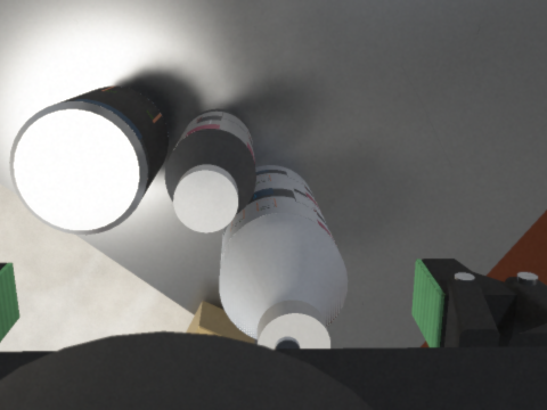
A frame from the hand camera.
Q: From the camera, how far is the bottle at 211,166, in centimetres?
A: 28 centimetres
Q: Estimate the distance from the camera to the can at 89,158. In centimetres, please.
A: 32 centimetres
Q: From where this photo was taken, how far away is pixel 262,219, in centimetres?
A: 32 centimetres
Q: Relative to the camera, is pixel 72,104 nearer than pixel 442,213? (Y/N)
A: Y
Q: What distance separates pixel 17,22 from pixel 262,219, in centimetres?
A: 23 centimetres
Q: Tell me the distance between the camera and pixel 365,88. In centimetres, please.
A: 43 centimetres
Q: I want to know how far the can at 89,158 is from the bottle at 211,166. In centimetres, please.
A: 8 centimetres
